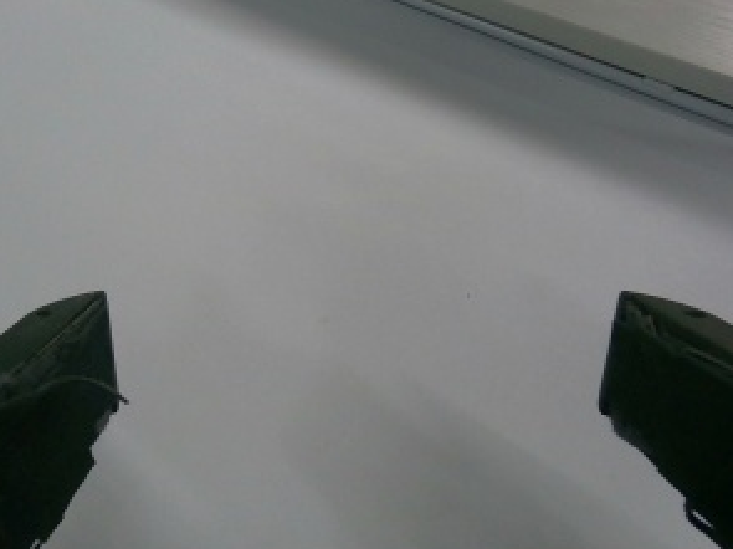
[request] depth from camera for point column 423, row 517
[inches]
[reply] 5.0
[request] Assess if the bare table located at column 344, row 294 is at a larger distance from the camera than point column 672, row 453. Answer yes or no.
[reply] yes
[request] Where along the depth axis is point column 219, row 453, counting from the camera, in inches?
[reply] 5.2
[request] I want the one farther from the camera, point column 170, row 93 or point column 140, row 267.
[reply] point column 170, row 93
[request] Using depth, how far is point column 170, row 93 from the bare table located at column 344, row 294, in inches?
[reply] 4.6
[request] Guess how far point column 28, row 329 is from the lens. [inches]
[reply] 2.8
